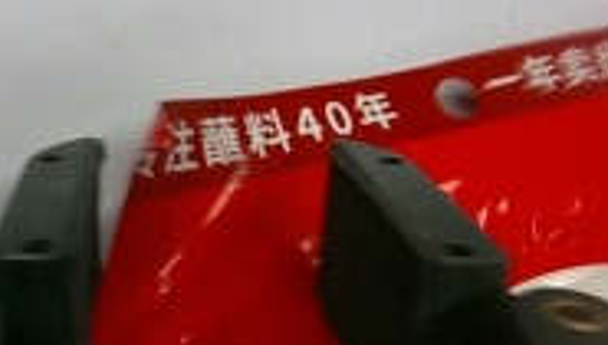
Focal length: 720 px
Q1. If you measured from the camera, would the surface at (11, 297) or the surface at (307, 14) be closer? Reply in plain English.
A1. Checking the surface at (11, 297) against the surface at (307, 14), the one with less depth is the surface at (11, 297).

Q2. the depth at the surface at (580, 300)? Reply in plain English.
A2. The camera's distance to the surface at (580, 300) comes out to 0.080 m.

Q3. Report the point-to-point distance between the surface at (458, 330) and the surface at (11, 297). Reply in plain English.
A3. As the crow flies, the surface at (458, 330) to the surface at (11, 297) is 0.047 m.

